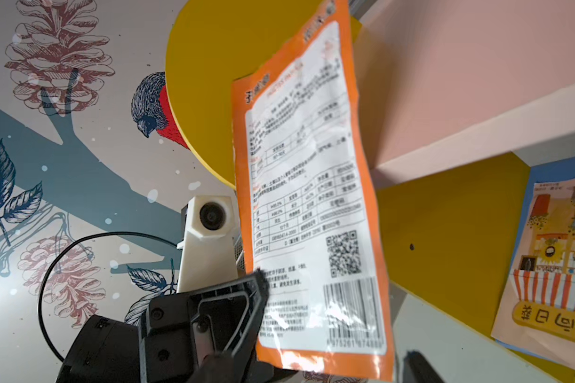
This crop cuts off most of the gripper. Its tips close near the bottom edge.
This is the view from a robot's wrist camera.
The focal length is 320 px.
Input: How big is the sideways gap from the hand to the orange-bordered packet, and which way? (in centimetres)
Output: Roughly 0.3 centimetres left.
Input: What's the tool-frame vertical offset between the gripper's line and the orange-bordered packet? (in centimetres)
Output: Shift 1.1 centimetres up to line up.
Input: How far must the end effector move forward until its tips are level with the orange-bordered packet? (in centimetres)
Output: About 7.2 centimetres, forward only.
